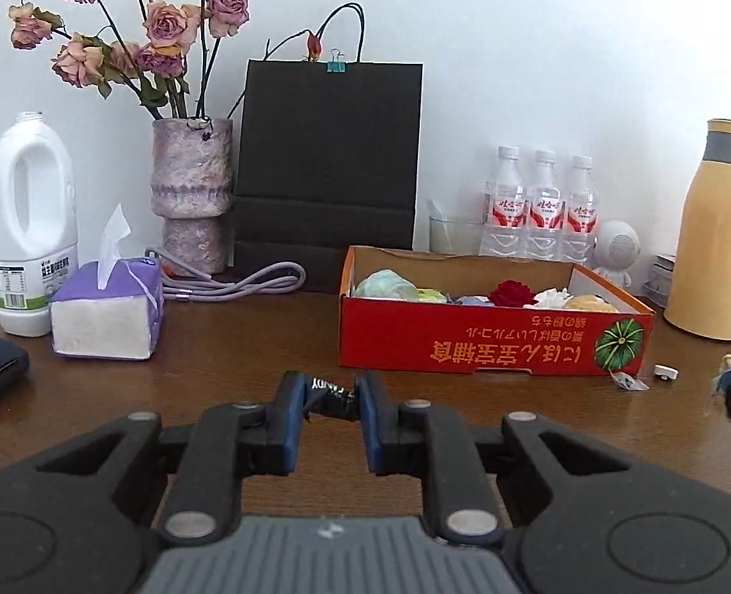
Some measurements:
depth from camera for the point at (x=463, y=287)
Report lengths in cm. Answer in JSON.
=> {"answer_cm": 65.4}
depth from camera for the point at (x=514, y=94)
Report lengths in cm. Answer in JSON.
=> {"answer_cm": 69.7}
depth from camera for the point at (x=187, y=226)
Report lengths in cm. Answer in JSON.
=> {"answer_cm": 67.7}
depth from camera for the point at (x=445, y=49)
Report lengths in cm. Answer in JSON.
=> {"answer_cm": 68.2}
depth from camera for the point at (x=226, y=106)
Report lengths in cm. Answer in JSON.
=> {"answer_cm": 72.1}
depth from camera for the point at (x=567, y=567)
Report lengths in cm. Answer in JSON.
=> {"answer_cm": 5.1}
